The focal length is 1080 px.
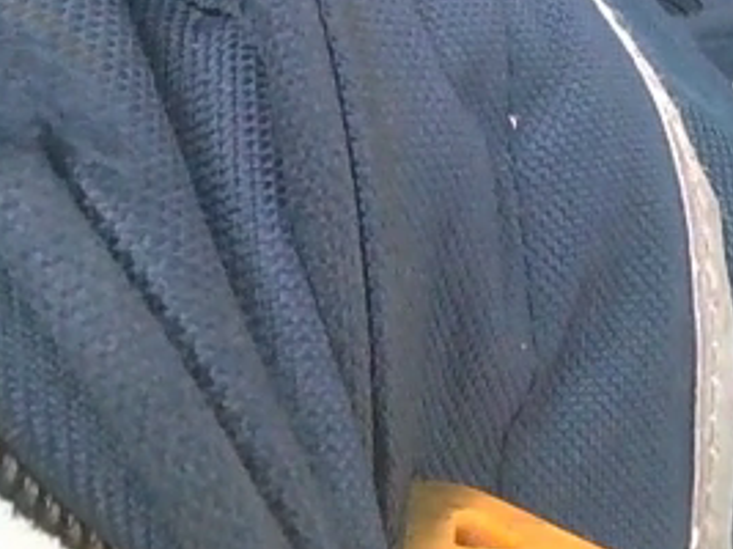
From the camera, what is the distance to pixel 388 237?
81 mm

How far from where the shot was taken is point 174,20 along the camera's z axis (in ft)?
0.240

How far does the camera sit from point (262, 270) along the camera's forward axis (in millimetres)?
71

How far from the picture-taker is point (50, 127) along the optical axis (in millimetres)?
62

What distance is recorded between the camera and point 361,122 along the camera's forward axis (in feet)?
0.254

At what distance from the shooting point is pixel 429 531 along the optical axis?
85mm

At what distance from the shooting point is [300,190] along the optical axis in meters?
0.074

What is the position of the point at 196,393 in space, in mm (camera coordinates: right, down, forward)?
(-10, 7, 61)

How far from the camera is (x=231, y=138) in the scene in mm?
72

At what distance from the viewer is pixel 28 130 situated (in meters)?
0.061

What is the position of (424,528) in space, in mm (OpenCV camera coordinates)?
(4, 19, 85)

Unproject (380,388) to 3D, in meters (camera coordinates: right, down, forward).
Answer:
(0.001, 0.008, 0.078)

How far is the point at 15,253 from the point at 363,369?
0.027m
